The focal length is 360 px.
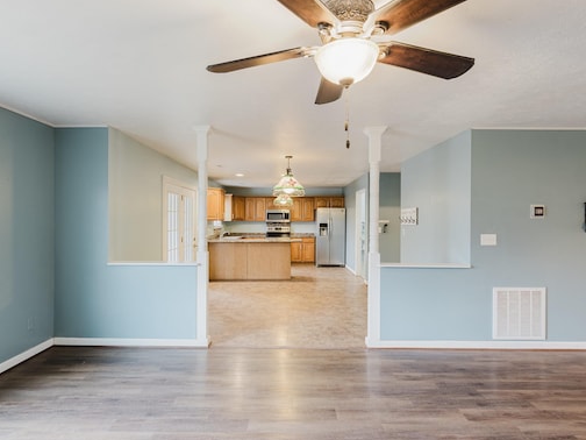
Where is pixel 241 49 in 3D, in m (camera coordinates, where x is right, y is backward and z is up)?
(-0.30, -2.10, 0.99)

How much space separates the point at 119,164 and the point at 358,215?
5.77m

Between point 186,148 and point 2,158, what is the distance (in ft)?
7.06

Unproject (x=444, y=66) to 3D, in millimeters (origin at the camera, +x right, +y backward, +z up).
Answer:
(697, -1670, 703)

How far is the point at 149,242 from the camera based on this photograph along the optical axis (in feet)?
16.1

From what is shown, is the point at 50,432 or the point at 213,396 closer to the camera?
the point at 50,432

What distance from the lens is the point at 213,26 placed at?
6.13 ft

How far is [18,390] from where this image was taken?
2752 mm

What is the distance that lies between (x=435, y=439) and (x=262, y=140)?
337 cm

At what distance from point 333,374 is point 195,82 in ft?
8.62

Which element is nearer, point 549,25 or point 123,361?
point 549,25

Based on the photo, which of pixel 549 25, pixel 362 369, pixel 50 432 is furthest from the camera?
pixel 362 369

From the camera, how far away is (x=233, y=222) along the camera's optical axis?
10821 mm

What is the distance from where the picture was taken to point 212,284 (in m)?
7.45

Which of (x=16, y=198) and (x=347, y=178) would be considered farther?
(x=347, y=178)

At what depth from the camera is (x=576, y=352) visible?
12.2 ft

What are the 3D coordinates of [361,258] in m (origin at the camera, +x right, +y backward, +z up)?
(1.59, -8.38, -0.92)

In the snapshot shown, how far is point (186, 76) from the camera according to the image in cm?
248

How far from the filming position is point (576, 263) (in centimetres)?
378

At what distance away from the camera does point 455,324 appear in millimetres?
3783

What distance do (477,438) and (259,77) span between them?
273 cm

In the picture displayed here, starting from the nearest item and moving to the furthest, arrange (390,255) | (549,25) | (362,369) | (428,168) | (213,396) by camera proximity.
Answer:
1. (549,25)
2. (213,396)
3. (362,369)
4. (428,168)
5. (390,255)

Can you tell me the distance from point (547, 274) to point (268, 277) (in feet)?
17.3
